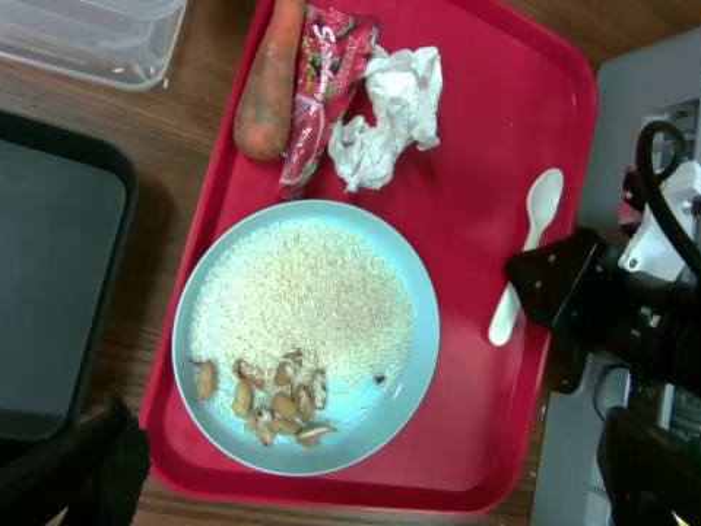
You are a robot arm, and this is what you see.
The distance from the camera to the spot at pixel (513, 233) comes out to 15.9 inches.
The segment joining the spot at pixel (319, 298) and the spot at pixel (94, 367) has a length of 5.7 inches.
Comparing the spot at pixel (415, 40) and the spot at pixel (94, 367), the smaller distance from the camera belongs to the spot at pixel (94, 367).
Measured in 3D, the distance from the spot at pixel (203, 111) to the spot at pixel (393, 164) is 5.2 inches.
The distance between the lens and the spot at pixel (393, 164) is 13.2 inches.
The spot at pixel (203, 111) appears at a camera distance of 12.4 inches.
